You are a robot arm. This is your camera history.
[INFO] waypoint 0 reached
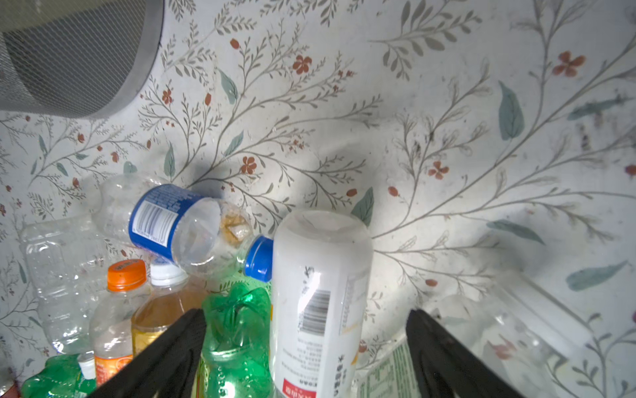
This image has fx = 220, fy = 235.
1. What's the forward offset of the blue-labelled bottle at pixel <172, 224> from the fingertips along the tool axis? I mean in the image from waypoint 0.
Around 7.6 centimetres
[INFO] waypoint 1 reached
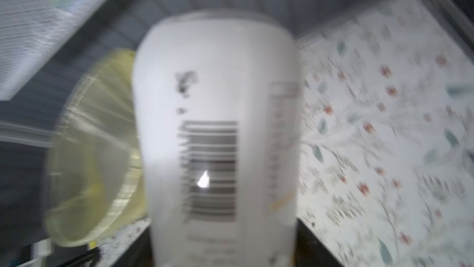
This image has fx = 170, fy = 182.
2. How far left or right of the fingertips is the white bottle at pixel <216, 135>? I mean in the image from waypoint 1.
Left by 0.4 centimetres
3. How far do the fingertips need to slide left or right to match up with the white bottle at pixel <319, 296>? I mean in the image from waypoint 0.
Right by 0.6 centimetres
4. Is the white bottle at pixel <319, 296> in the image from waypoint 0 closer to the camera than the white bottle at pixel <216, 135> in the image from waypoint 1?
No
